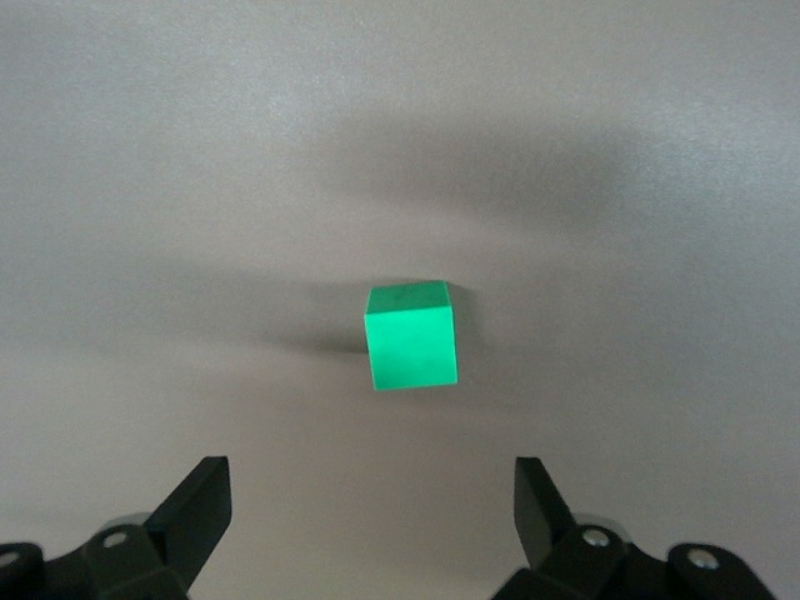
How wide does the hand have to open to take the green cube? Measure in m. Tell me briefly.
I'd estimate 0.03 metres.
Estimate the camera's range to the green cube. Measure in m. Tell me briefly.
The depth is 0.19 metres.
